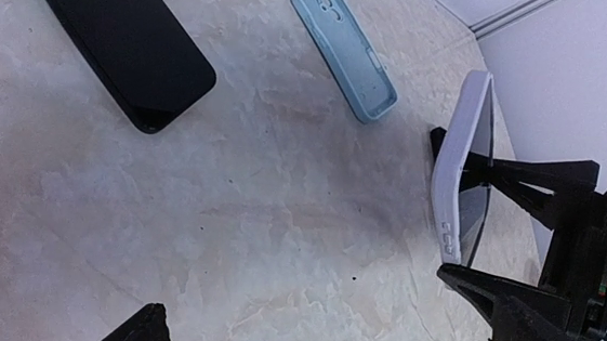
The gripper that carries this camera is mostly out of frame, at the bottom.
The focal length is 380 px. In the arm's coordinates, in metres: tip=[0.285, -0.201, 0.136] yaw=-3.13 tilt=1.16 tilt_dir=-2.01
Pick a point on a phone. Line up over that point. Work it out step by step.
Phone: pixel (109, 9)
Spot straight below the gripper: (158, 320)
Offset right in the picture: about -0.075 m
Offset up in the picture: about 0.170 m
Picture right, in the arm's axes = (cos(yaw), sin(yaw)) = (cos(-3.13), sin(-3.13)) = (-1.000, -0.012)
Picture up, in the arm's axes = (-sin(yaw), cos(yaw)) = (0.012, -1.000)
Move = offset right * picture right + offset up * picture up = -0.075 * (-1.000, -0.012) + 0.170 * (0.012, -1.000) = (0.077, -0.169) m
Goal = tip + move = (0.285, -0.201) + (0.077, -0.169) = (0.362, -0.370) m
Distance to move = sqrt(0.077^2 + (-0.169)^2) = 0.186 m
Lined up already (within 0.02 m)? 0.186 >= 0.02, so no
